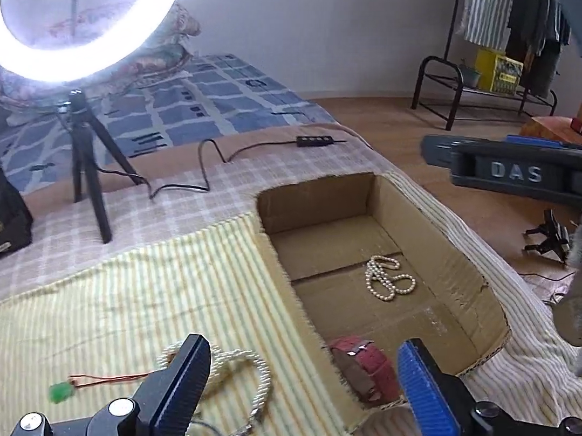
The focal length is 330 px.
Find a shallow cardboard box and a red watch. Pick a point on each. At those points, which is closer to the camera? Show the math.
Shallow cardboard box: at (444, 271), depth ≈ 33.3 cm
Red watch: at (367, 371), depth ≈ 22.0 cm
Compare the depths: 22.0 < 33.3
Closer: red watch
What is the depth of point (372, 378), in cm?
21.8
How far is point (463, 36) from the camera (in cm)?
139.6
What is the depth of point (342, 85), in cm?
179.5
